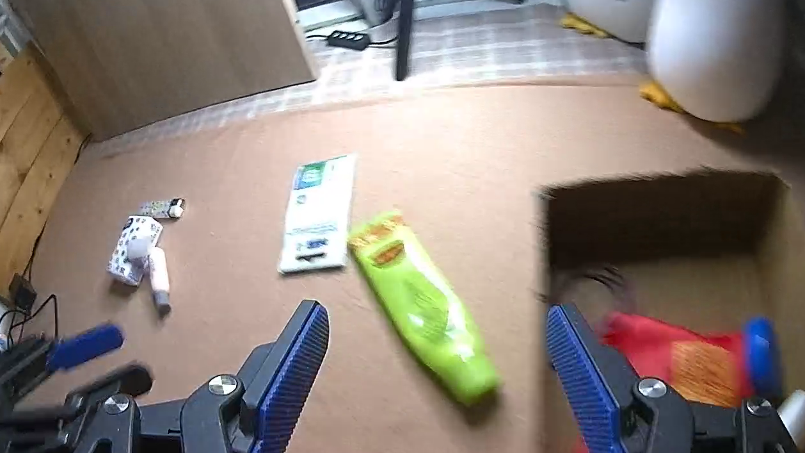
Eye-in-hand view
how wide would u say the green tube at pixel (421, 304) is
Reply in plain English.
I'd say 43 millimeters.
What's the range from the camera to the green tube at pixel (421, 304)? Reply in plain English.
Approximately 244 millimeters.
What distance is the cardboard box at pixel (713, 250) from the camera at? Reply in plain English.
Its depth is about 220 millimeters.
